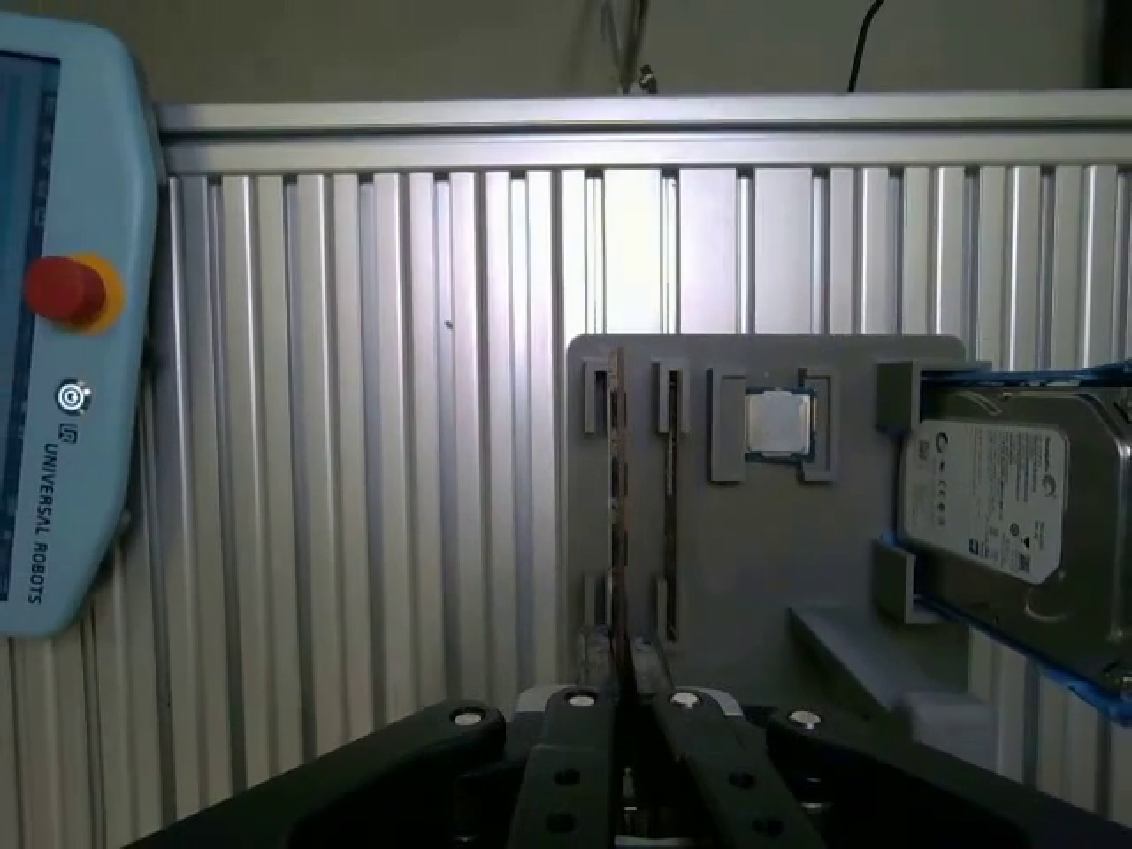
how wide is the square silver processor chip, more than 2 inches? no
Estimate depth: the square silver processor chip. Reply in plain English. The square silver processor chip sits 14 inches from the camera.
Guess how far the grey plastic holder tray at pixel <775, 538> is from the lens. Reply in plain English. The grey plastic holder tray at pixel <775, 538> lies at roughly 14 inches from the camera.
